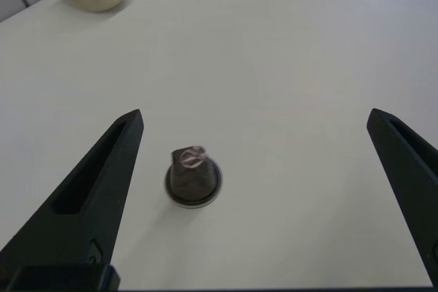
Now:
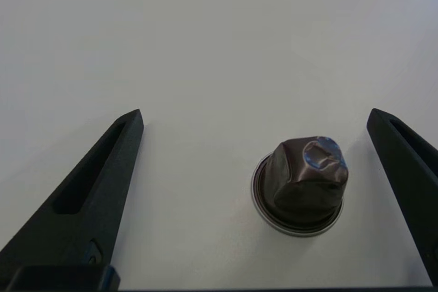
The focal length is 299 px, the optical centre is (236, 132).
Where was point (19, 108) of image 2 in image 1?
[8, 149]
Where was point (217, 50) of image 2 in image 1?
[147, 91]
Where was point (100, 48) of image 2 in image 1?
[62, 98]
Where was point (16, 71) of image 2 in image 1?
[2, 122]
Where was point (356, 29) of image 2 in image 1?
[249, 64]
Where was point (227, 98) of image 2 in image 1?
[154, 125]
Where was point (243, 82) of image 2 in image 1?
[165, 113]
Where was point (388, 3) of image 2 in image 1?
[274, 40]
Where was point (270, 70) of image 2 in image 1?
[184, 101]
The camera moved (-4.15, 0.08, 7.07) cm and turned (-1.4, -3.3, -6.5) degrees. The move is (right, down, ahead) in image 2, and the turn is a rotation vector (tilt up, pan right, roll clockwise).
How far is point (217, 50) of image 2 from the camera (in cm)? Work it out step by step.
In image 1: (147, 91)
Lens distortion: small
Without the rotation = (147, 91) rotated by (1.4, 3.3, 6.5) degrees = (171, 75)
Disparity in x = 171 - 217 = -46 px
Pixels from centre = 171 - 236 = -65 px
Depth = (focal length × move right - pixels from centre × move ahead) / disparity = (299 × (-4.15) - (-65) × 7.07) / (-46) = (-1240.85 - (-459.55)) / (-46) = -781.3 / (-46) = 17.0 cm
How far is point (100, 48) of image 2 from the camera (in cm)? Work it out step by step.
In image 1: (62, 98)
Lens distortion: small
Without the rotation = (62, 98) rotated by (1.4, 3.3, 6.5) degrees = (89, 74)
Disparity in y = 74 - 48 = 26 px
Pixels from centre = 74 - 132 = -58 px
Depth = (focal length × move down - pixels from centre × move ahead) / disparity = (299 × 0.08 - (-58) × 7.07) / 26 = (23.92 - (-410.06)) / 26 = 433.98 / 26 = 16.7 cm
